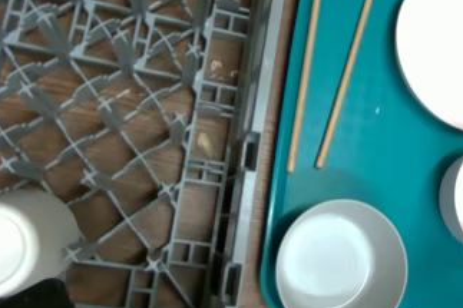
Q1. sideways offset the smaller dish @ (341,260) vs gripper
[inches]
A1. 1.7 in to the right, roughly.

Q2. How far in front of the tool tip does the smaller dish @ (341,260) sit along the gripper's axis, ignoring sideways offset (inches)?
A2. Estimated 11.0 in.

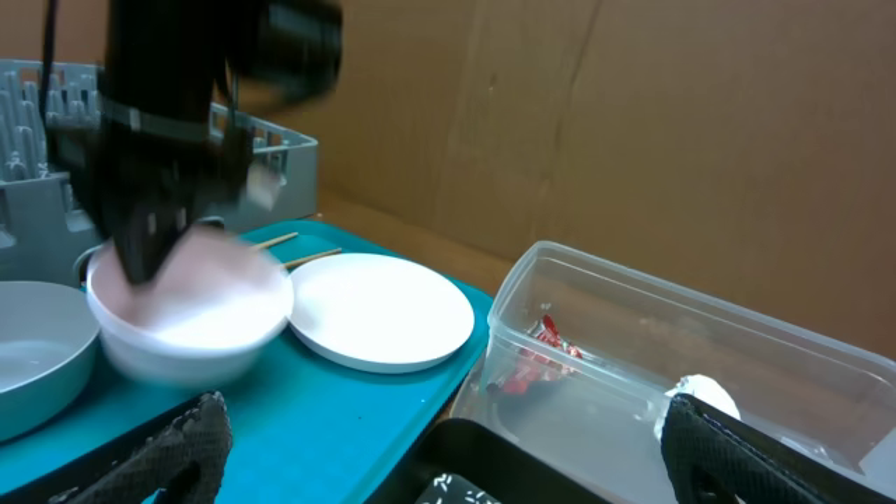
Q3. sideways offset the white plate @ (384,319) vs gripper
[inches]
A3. 2.4 in to the left, roughly.

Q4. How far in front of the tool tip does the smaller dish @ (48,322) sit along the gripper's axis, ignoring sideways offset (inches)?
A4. Estimated 7.7 in.

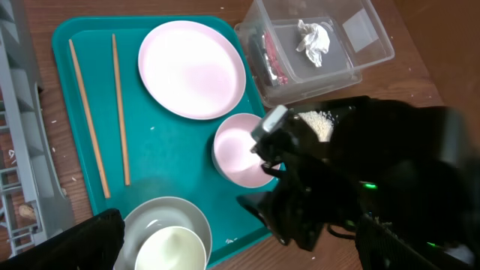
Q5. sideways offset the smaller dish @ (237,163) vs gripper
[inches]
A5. 0.2 in to the left, roughly.

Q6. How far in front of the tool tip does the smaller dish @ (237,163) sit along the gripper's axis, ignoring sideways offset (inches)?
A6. Estimated 10.9 in.

